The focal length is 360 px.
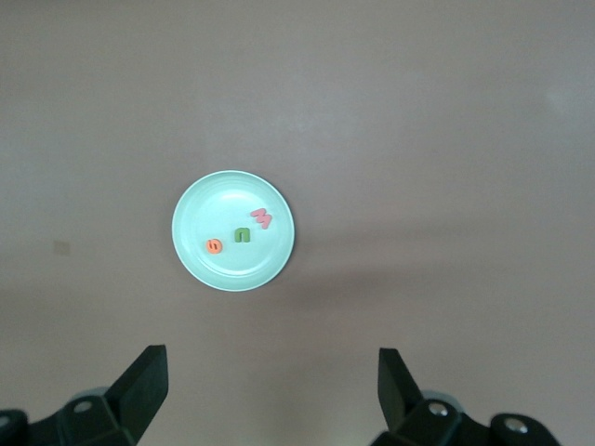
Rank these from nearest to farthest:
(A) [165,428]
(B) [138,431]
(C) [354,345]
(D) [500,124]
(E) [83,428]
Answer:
(E) [83,428]
(B) [138,431]
(D) [500,124]
(C) [354,345]
(A) [165,428]

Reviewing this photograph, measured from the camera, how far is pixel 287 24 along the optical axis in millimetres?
556

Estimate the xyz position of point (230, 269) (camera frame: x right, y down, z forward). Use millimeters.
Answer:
(-118, 77, 611)

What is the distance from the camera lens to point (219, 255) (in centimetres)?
60.8

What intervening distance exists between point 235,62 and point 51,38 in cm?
30.4

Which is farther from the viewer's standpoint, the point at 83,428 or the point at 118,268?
the point at 118,268

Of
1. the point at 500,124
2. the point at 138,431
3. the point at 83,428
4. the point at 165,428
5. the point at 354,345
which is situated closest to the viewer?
the point at 83,428

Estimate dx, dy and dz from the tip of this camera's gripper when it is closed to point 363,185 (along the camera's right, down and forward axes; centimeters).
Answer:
(11.3, -12.3, 42.0)

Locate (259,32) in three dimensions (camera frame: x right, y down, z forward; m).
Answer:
(-0.063, -0.300, 0.560)

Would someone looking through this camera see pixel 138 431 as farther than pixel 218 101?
No

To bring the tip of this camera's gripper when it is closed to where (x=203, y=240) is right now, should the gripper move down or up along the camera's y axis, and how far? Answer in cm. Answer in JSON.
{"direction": "up", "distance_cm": 3.3}

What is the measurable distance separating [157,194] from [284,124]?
0.797ft

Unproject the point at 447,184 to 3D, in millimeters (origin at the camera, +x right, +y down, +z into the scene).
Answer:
(237, -64, 576)

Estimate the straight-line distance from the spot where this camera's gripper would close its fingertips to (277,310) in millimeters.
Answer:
466

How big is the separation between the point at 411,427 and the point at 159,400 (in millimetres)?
95

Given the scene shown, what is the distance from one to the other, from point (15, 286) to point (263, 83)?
1.871 ft

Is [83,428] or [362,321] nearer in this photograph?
[83,428]

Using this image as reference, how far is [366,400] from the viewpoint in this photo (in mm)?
632

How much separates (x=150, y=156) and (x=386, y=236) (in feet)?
1.36

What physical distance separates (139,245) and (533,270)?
662 mm

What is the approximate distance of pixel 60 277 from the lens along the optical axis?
2.084 feet

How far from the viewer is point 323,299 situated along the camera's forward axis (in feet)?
2.01

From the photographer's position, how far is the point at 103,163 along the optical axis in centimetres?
60.2

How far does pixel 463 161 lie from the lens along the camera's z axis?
57.0 centimetres

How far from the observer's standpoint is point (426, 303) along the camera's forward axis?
0.60 meters

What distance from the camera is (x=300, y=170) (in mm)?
586

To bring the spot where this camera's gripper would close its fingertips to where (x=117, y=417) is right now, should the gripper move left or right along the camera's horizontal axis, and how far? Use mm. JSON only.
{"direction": "left", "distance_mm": 46}
